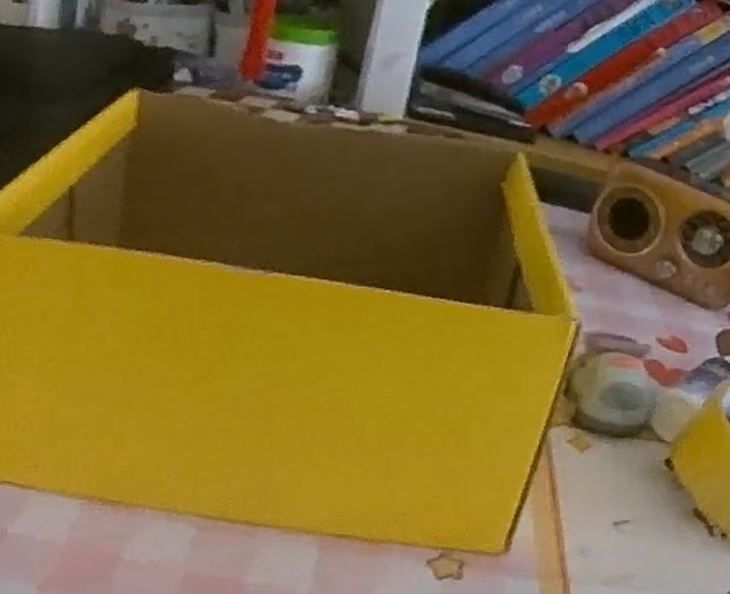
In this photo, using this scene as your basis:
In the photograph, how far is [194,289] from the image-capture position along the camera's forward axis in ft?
0.971

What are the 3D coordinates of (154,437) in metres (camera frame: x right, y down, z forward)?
(-0.086, 0.053, 0.326)

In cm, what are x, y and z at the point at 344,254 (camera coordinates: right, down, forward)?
(-1.3, -2.6, 51.5)

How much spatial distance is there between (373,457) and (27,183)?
0.190 metres

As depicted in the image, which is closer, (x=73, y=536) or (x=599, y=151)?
(x=73, y=536)

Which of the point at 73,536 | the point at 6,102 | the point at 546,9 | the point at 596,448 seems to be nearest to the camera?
the point at 73,536

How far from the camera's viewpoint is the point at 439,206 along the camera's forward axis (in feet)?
1.623

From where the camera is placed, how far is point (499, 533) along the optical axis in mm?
343

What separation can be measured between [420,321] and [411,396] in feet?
0.107

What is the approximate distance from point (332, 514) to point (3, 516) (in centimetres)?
14.5

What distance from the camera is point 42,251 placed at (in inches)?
11.57

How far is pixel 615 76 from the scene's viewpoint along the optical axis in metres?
0.811

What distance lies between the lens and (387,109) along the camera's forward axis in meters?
0.785

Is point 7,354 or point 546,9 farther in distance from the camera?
point 546,9

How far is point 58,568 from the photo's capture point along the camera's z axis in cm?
30.8

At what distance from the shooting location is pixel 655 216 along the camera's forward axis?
634 mm

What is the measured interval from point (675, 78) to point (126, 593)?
73.0cm

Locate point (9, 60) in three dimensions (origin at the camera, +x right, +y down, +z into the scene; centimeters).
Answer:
(-36.0, -23.8, 75.4)

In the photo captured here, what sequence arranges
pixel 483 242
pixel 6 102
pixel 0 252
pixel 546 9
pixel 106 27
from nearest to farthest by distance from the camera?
pixel 0 252 < pixel 483 242 < pixel 6 102 < pixel 546 9 < pixel 106 27

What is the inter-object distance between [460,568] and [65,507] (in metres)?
0.174

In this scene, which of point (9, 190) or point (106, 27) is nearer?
point (9, 190)

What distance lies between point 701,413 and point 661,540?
0.221 feet

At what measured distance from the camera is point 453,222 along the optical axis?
499 mm
